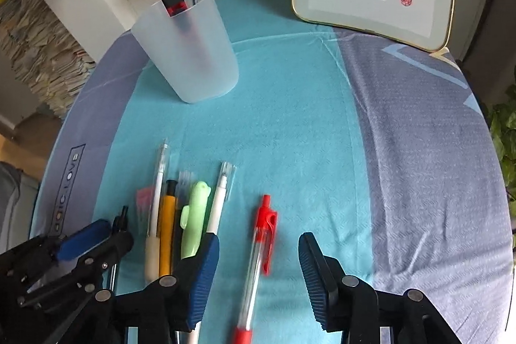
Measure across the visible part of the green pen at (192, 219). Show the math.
Physical span ≈ 1.7 cm
Endpoints: (180, 217), (204, 222)
Span in the image = sqrt((204 - 180)^2 + (222 - 217)^2) = 25 px
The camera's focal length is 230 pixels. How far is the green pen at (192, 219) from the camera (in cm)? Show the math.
Depth = focal length * physical span / span in the image = 230 * 1.7 / 25 = 15.6 cm
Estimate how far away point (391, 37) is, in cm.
18.8
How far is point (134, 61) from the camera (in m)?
0.276
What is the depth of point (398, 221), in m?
0.131
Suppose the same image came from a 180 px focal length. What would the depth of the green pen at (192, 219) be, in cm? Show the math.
Depth = focal length * physical span / span in the image = 180 * 1.7 / 25 = 12.2 cm
